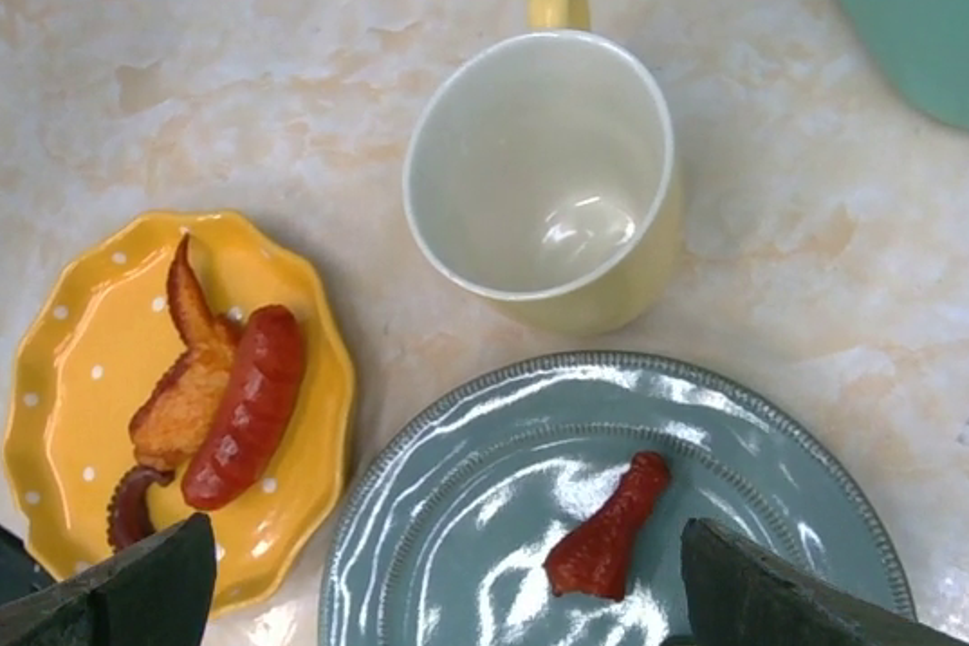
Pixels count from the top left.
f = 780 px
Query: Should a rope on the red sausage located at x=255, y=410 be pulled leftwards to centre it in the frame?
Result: no
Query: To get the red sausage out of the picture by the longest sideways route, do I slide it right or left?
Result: right
